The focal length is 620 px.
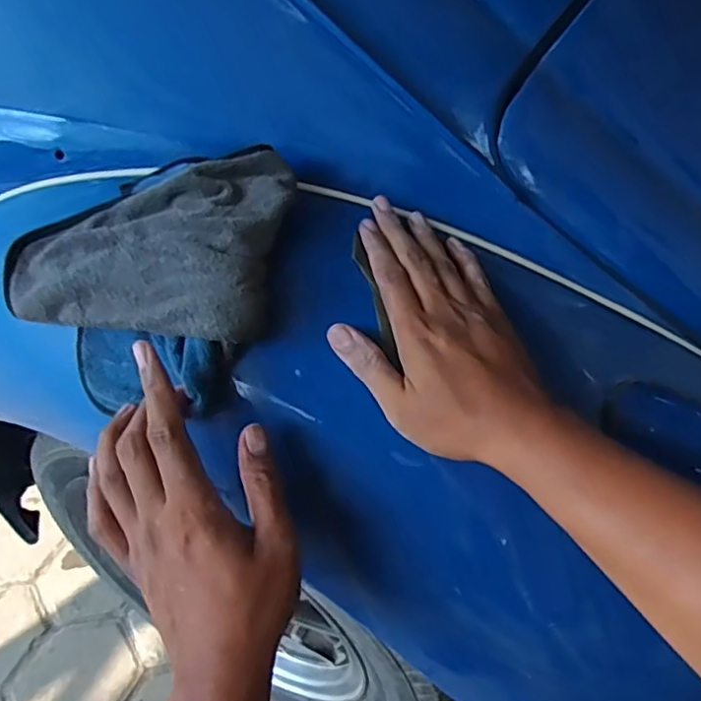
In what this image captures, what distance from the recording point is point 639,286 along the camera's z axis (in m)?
0.563

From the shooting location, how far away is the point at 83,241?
481 mm

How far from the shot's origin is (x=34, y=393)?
0.557 metres

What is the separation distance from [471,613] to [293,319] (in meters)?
0.273

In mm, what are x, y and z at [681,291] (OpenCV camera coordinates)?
(315, -56, 580)

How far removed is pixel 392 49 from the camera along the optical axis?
476 mm

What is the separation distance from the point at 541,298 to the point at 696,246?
7.82 inches

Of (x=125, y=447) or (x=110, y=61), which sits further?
(x=110, y=61)

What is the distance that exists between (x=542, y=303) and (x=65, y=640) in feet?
3.272

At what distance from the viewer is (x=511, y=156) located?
1.661 ft

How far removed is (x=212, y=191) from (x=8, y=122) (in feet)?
0.732

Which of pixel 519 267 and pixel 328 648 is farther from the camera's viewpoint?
pixel 328 648

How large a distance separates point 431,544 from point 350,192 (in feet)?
0.948

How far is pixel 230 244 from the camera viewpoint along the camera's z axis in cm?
43.7

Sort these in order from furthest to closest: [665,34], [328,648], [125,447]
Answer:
[328,648] > [665,34] > [125,447]

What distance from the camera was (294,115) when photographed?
1.619 feet

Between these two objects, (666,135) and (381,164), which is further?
(666,135)

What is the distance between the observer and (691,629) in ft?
1.057

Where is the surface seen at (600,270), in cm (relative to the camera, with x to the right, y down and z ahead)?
(22.2, -7.1, 54.5)

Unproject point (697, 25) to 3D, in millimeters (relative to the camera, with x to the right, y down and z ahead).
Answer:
(332, -311, 594)

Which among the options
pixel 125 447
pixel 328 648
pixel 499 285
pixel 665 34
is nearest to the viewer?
pixel 125 447

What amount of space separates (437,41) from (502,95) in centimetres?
6.4

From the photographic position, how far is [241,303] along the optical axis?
42.2 centimetres
